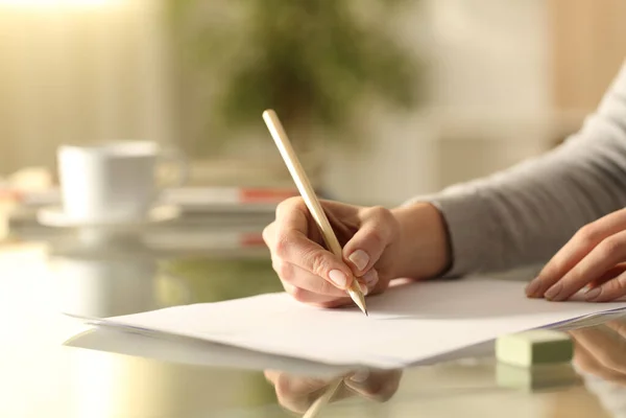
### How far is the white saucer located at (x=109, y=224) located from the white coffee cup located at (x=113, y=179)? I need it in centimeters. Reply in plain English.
The direct distance between the white saucer located at (x=109, y=224) and the white coffee cup located at (x=113, y=179) works out to 4.5 cm.

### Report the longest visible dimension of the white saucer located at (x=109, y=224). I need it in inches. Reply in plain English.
The longest visible dimension of the white saucer located at (x=109, y=224) is 5.3 in.

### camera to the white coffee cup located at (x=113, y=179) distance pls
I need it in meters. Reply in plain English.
The white coffee cup located at (x=113, y=179) has a depth from the camera of 1.411 m.

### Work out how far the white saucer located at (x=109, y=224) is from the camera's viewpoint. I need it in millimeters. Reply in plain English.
The white saucer located at (x=109, y=224) appears at a camera distance of 1394 mm.

